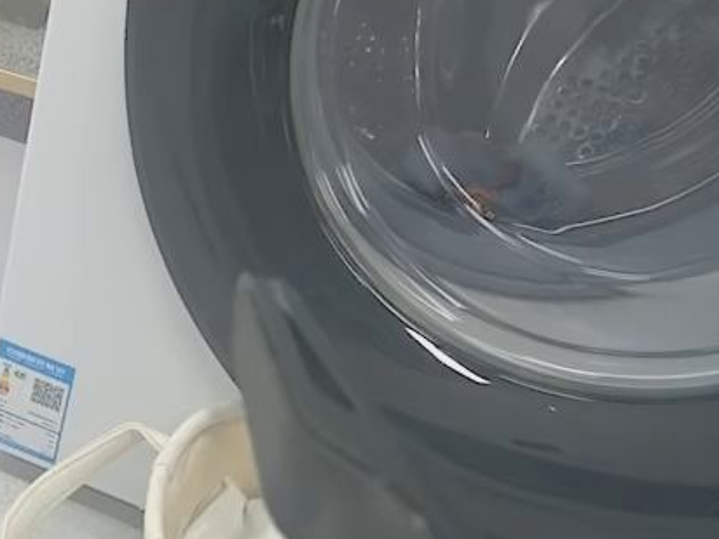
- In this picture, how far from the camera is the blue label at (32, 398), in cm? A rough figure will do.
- 70 centimetres.
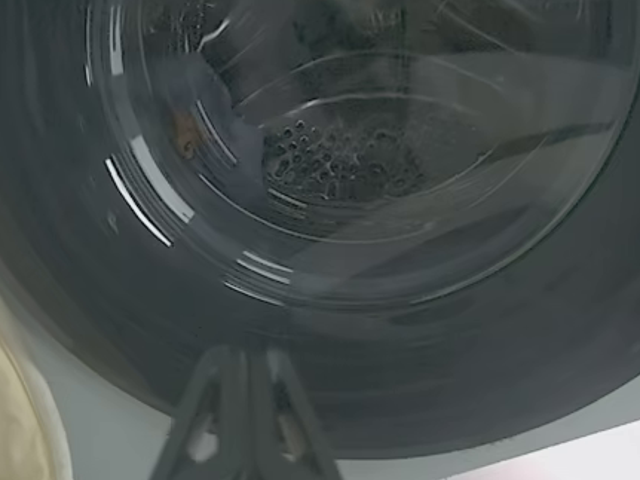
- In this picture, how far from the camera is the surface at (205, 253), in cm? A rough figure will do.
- 50 centimetres.
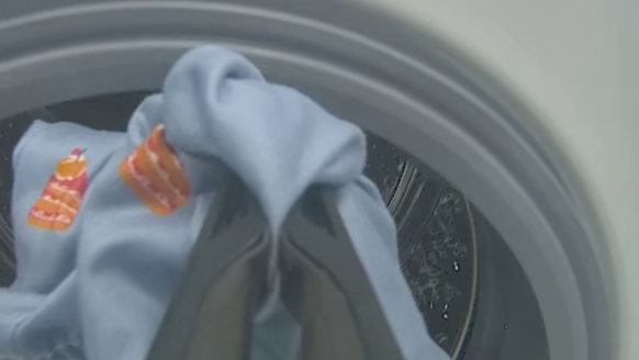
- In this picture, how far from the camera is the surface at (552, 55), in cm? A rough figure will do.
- 17 centimetres.
